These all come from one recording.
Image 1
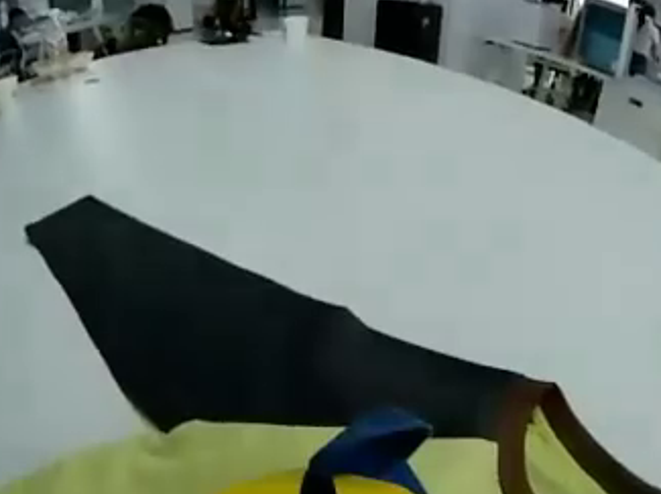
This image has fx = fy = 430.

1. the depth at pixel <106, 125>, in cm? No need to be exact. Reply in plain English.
The range from the camera to pixel <106, 125> is 64 centimeters.
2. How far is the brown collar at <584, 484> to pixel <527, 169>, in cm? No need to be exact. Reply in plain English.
The brown collar at <584, 484> and pixel <527, 169> are 44 centimeters apart.
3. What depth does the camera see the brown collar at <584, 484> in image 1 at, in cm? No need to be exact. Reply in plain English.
The distance from the camera to the brown collar at <584, 484> in image 1 is 18 centimeters.
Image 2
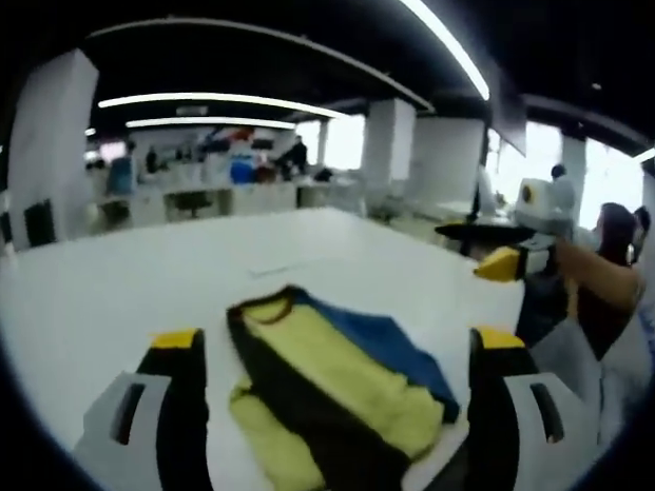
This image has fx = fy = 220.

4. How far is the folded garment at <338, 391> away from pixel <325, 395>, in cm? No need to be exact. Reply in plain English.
The folded garment at <338, 391> and pixel <325, 395> are 2 centimeters apart.
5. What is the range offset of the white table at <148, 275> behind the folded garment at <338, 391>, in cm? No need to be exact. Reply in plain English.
The additional distance from the camera to the white table at <148, 275>, beyond the folded garment at <338, 391>, is 21 centimeters.
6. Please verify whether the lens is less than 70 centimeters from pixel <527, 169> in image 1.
yep
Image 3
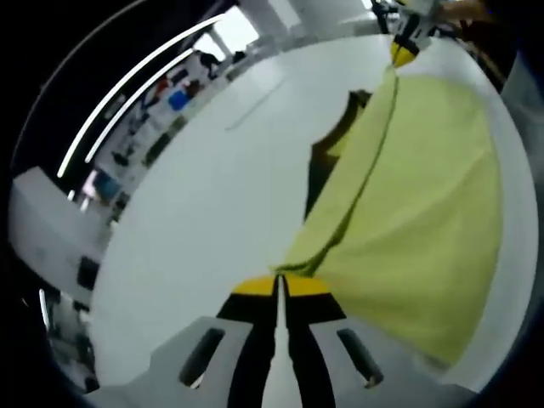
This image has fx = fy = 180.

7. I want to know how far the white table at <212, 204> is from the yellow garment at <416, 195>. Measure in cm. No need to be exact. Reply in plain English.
The white table at <212, 204> and the yellow garment at <416, 195> are 27 centimeters apart.
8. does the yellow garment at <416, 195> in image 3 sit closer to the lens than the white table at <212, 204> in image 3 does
yep
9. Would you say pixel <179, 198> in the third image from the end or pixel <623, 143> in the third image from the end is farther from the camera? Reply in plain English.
Comparing pixel <179, 198> in the third image from the end with pixel <623, 143> in the third image from the end, the object at greater depth is pixel <623, 143> in the third image from the end.
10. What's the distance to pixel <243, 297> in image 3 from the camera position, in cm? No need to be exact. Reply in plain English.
Pixel <243, 297> in image 3 is at a depth of 8 centimeters.
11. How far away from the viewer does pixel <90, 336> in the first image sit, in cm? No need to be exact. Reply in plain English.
The estimated depth of pixel <90, 336> in the first image from the camera is 27 centimeters.
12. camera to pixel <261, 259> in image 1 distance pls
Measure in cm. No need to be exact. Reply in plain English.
The camera sees pixel <261, 259> in image 1 at a depth of 35 centimeters.
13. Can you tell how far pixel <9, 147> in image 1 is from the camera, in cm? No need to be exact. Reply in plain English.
The camera is separated from pixel <9, 147> in image 1 by 59 centimeters.
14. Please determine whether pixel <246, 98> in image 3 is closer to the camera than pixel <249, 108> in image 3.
nope
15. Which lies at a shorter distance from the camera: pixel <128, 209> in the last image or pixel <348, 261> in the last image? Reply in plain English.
In the comparison between pixel <128, 209> in the last image and pixel <348, 261> in the last image, the closer to the camera is pixel <348, 261> in the last image.
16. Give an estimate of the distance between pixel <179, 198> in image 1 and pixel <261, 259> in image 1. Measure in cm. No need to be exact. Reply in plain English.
A string stretched from pixel <179, 198> in image 1 to pixel <261, 259> in image 1 would measure 14 centimeters.
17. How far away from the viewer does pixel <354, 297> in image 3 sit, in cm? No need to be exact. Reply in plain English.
Pixel <354, 297> in image 3 appears at a camera distance of 11 centimeters.
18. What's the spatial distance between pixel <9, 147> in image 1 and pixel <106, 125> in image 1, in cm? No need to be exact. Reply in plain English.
Measured point to point, pixel <9, 147> in image 1 and pixel <106, 125> in image 1 are 20 centimeters apart.
